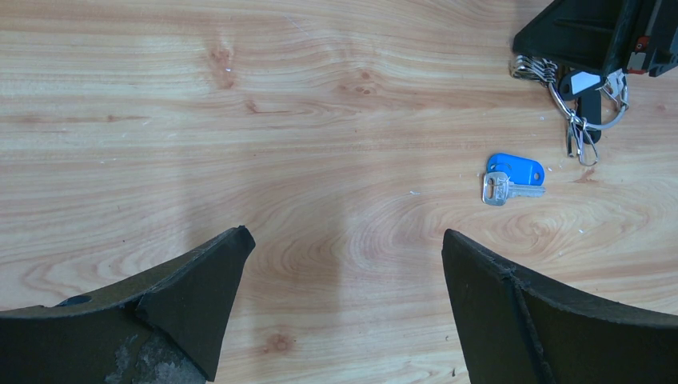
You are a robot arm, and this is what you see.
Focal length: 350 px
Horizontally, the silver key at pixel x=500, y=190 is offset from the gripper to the right.
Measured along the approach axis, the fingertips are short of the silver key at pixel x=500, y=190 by 3in.
